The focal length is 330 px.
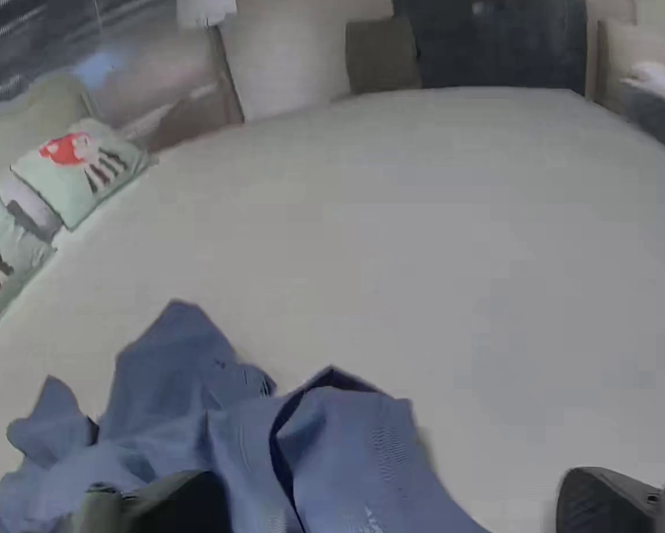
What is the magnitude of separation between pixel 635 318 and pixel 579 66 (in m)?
2.812

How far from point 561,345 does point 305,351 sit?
16.6 cm

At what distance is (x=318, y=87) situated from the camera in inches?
93.70

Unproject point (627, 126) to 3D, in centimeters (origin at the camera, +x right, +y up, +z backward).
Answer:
(61.2, 34.5, -48.0)

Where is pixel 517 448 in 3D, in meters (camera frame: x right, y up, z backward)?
(0.088, -0.088, -0.124)

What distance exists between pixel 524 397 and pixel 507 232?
0.538 ft

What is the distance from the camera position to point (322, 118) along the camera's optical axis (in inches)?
32.46

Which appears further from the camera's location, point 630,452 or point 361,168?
point 361,168

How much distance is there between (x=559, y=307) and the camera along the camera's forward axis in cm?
18.4

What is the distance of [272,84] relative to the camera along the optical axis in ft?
7.920

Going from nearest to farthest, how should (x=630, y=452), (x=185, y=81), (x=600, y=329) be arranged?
(x=630, y=452) → (x=600, y=329) → (x=185, y=81)

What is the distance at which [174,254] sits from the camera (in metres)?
0.394

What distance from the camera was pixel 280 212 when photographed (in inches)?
15.55

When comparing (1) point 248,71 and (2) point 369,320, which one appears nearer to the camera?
(2) point 369,320

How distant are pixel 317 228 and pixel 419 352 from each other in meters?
0.189

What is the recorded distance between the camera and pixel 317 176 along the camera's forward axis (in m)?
0.463

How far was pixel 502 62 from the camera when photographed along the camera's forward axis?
1967 mm

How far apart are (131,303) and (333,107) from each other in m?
0.818

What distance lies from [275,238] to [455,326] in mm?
214

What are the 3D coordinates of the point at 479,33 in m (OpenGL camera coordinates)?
(0.957, 1.768, -1.887)

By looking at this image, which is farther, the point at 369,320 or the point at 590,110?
the point at 590,110

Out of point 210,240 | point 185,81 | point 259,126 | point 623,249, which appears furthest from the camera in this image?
point 185,81

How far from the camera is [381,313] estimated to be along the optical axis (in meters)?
0.222
